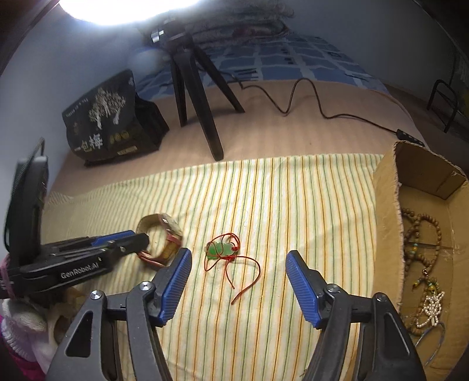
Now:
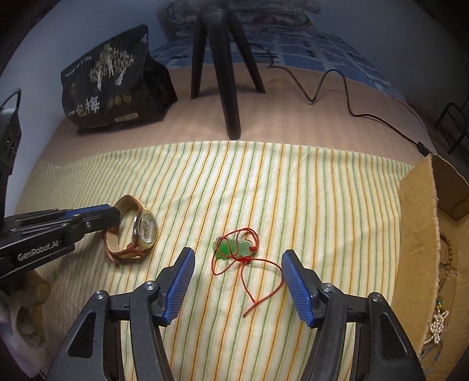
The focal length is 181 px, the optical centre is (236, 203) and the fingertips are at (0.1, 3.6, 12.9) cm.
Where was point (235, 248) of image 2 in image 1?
[221, 249]
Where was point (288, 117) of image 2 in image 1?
[264, 132]
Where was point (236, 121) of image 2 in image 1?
[217, 145]
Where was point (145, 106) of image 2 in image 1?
[141, 140]
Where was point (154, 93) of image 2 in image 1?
[147, 128]
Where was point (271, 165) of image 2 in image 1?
[248, 179]
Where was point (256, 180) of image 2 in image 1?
[235, 194]
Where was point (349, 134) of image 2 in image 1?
[322, 137]
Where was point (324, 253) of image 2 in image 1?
[296, 248]
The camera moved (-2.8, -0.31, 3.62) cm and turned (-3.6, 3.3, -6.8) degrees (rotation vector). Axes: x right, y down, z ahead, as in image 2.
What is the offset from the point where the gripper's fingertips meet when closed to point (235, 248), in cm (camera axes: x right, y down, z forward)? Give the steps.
Same point in image 1: (221, 249)
Lens distortion: small
Without the rotation = (221, 249) rotated by (3.6, -3.3, 6.8) degrees = (206, 235)
Disparity in x = 206 - 235 = -29 px
Pixels from centre = 206 - 236 = -30 px
Depth = (focal length · move right - pixels from centre · move ahead) / disparity = (181 · (-2.8) - (-30) · 3.62) / (-29) = (-506.8 - (-108.6)) / (-29) = -398.2 / (-29) = 13.7 cm
Right of the camera = (x - centre x) · depth / focal length = (235 - 236) · 13.7 / 181 = -0.1 cm
Down from the camera = (y - centre y) · depth / focal length = (248 - 203) · 13.7 / 181 = 3.4 cm
From the fingertips = (right, down, depth) - fingertips = (-0.1, 3.4, 13.7) - (0.1, 3.6, 12.9) = (-0.2, -0.2, 0.8) cm
If I closed now, would that point be between the fingertips? maybe
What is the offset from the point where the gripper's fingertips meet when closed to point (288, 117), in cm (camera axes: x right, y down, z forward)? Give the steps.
Same point in image 1: (264, 132)
Lens distortion: too large to triangulate
Estimated depth ≈ 20.9 cm
Right of the camera ≈ 6.8 cm
Down from the camera ≈ -11.1 cm
From the fingertips = (right, down, depth) - fingertips = (6.8, -11.1, 20.9) - (0.1, 3.6, 12.9) = (6.7, -14.7, 8.0) cm
If I closed now, would that point be between the fingertips? no
